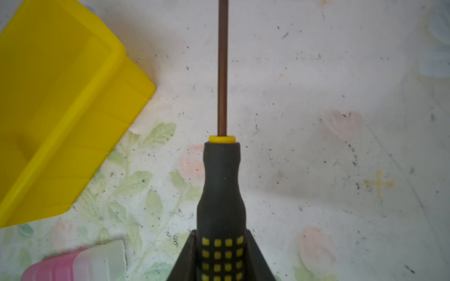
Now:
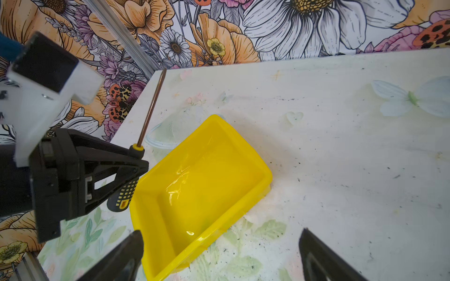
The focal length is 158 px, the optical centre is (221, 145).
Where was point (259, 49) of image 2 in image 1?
out of view
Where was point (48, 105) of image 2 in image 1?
moved
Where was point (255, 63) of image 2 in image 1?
out of view
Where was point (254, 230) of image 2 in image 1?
[141, 141]
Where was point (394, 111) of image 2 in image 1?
out of view
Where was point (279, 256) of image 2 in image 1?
[169, 159]
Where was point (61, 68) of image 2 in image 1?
moved
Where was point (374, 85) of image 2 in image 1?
out of view
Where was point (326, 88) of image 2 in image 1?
out of view
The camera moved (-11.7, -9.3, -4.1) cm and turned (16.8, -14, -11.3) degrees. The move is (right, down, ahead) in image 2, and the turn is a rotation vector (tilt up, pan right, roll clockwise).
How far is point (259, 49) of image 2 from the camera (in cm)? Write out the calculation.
In image 1: out of view, so can't triangulate
Depth by eye ~ 45.7 cm
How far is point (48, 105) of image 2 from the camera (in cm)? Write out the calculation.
In image 1: it moved, so can't triangulate
Depth by eye ~ 12.7 cm
